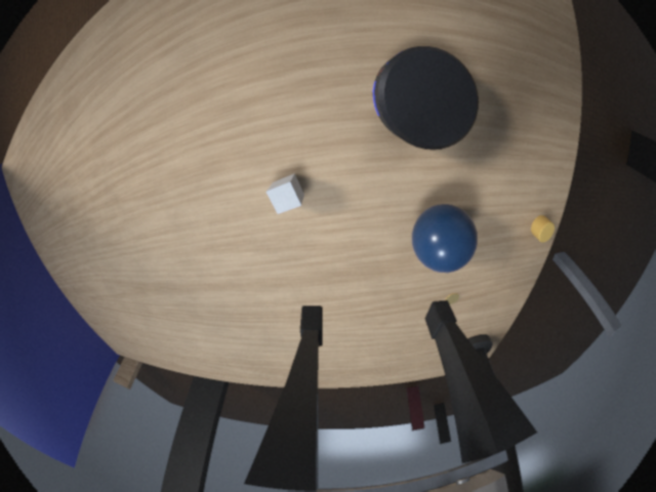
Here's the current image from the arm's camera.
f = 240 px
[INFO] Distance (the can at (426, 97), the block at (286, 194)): 5.5 inches.
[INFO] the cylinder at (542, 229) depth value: 8.2 inches.
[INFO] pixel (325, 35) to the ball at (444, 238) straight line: 7.8 inches.
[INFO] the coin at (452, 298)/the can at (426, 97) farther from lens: The coin.
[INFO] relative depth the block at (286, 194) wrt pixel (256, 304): -4.9 inches.
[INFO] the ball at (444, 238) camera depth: 7.1 inches.
